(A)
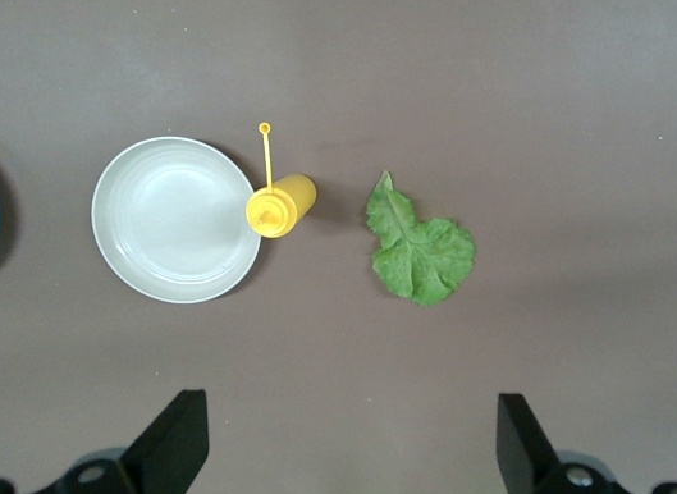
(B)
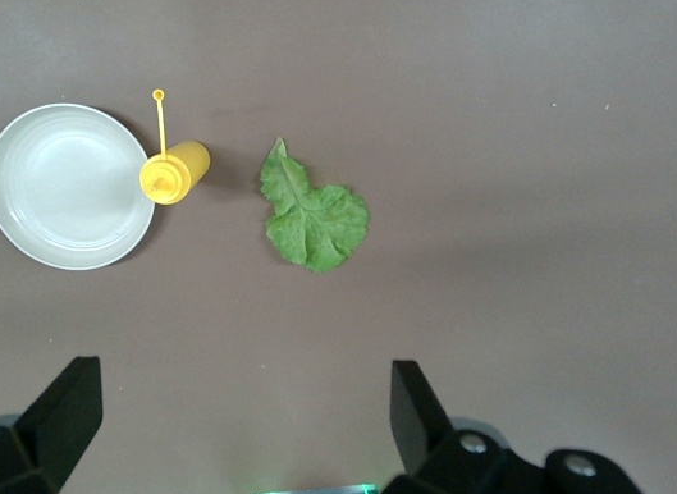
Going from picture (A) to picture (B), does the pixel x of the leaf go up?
no
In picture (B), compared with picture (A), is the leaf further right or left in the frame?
left
